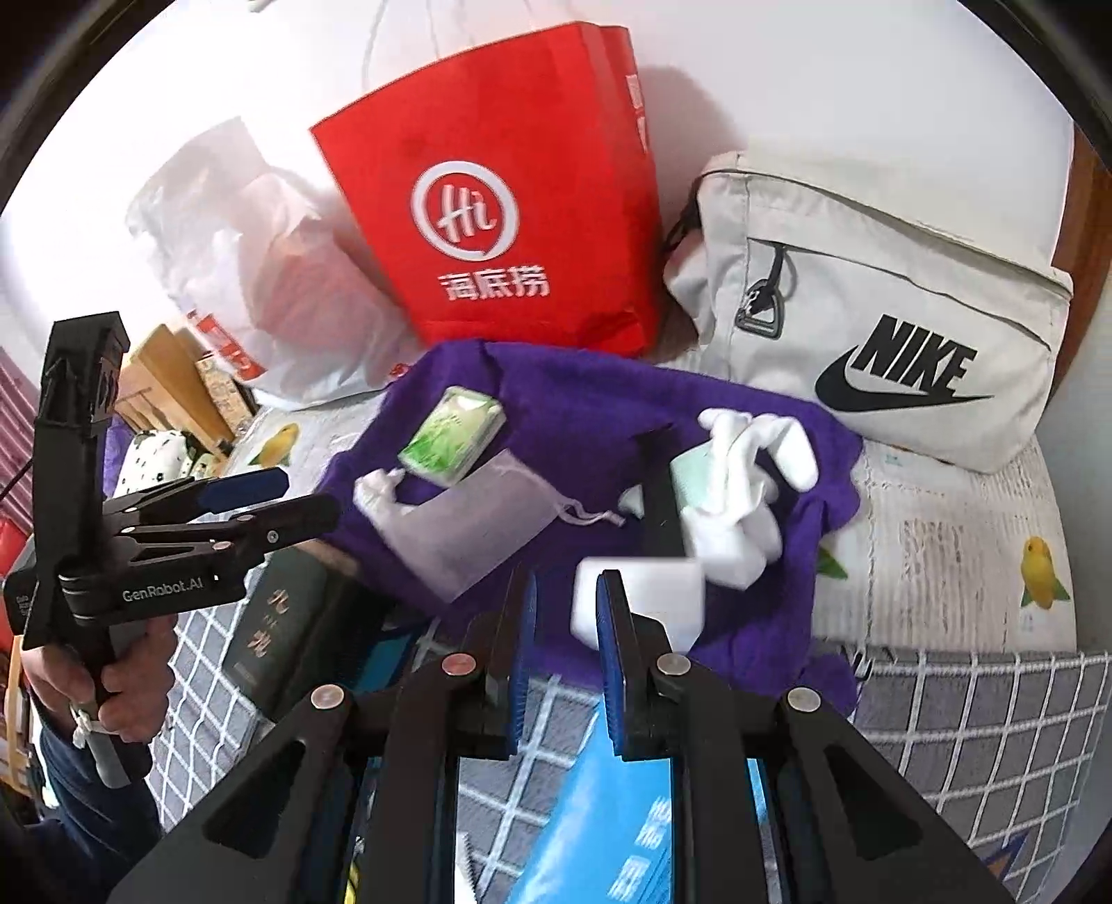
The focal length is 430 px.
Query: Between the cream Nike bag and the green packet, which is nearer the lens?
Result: cream Nike bag
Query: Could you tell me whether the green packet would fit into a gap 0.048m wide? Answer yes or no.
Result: No.
